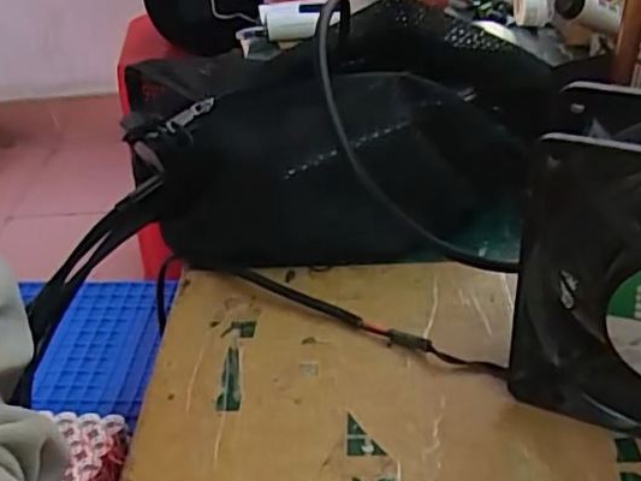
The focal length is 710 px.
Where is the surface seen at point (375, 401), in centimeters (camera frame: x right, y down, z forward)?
(2.3, 6.5, 28.6)

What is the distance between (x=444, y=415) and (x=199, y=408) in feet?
0.326

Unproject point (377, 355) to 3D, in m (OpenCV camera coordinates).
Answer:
(0.025, 0.050, 0.306)

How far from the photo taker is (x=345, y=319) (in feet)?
1.048

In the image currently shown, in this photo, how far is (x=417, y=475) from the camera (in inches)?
10.15

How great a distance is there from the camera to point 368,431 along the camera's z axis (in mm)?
274

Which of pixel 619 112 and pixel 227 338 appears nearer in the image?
pixel 619 112

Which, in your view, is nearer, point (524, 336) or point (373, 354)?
point (524, 336)

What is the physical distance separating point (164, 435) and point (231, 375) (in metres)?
0.037

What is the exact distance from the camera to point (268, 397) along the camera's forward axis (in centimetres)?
29.2

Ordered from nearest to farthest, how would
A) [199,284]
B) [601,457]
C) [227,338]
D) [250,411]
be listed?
[601,457] < [250,411] < [227,338] < [199,284]

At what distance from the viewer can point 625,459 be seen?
10.05 inches

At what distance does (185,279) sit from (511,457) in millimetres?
178

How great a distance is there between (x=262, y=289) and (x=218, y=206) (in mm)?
58

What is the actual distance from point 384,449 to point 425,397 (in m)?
0.029

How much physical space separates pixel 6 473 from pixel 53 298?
189 millimetres

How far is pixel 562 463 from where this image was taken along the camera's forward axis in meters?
0.257

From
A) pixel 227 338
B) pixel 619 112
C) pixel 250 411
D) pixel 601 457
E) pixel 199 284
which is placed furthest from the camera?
pixel 199 284

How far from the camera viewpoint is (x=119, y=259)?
142.9 cm

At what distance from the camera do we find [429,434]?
27.0 cm

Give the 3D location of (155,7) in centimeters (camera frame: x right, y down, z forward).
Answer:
(-28.7, -40.7, 123.6)

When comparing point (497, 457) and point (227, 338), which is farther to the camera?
point (227, 338)

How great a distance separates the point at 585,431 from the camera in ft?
0.870
